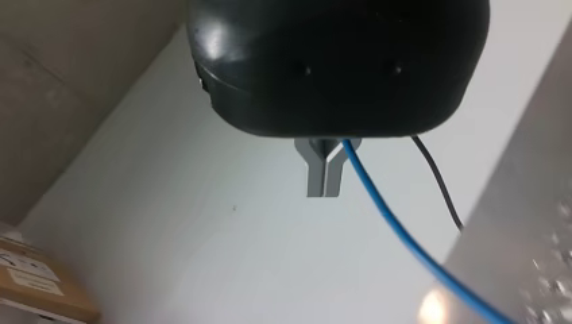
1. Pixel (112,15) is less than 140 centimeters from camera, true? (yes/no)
No.
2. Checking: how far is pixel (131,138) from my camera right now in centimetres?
193
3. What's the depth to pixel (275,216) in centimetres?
125
